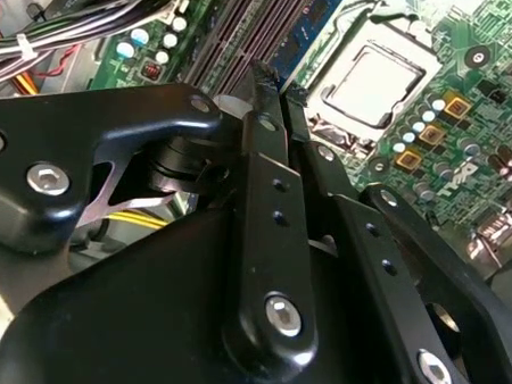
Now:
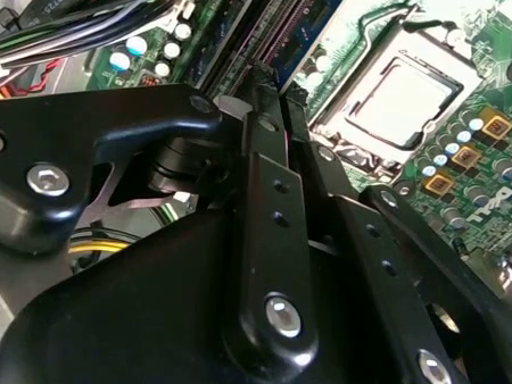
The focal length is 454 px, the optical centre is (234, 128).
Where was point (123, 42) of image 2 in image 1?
[128, 33]
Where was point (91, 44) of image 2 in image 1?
[104, 32]
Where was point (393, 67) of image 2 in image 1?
[363, 54]
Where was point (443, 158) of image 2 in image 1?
[411, 136]
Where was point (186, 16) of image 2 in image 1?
[181, 10]
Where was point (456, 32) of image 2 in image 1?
[418, 23]
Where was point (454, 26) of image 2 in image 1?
[416, 18]
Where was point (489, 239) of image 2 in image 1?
[459, 212]
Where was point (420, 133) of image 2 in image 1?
[390, 113]
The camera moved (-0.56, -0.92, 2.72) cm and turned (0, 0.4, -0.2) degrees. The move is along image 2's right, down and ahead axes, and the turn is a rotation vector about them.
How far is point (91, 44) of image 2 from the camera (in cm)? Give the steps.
In image 1: (104, 32)
Lens distortion: small
Without the rotation = (104, 32) rotated by (0, -0.4, 0.2) degrees = (101, 31)
Shift in y = 31 - 44 = -13 px
Pixels from centre = 31 - 128 = -97 px
Depth = (focal length * move down - pixels from centre * move ahead) / shift = (454 * (-0.92) - (-97) * 2.72) / (-13) = (-417.68 - (-263.84)) / (-13) = -153.84 / (-13) = 11.8 cm
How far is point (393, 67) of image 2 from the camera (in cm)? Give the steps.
In image 1: (363, 54)
Lens distortion: small
Without the rotation = (363, 54) rotated by (0, -0.4, 0.2) degrees = (360, 55)
Shift in x = 360 - 393 = -33 px
Pixels from centre = 360 - 234 = 126 px
Depth = (focal length * move right - pixels from centre * move ahead) / shift = (454 * (-0.56) - 126 * 2.72) / (-33) = (-254.24 - 342.72) / (-33) = -596.96 / (-33) = 18.1 cm
